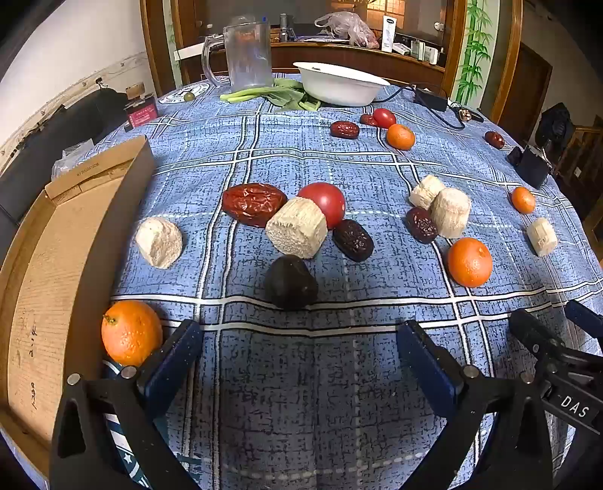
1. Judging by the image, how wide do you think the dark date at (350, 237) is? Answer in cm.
about 2 cm
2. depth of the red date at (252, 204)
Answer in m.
about 0.14 m
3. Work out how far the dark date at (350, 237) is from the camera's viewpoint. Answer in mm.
about 133 mm
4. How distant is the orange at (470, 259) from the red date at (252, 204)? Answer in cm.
about 14 cm
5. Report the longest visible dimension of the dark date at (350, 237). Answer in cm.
about 3 cm
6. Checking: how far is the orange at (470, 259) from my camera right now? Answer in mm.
about 111 mm
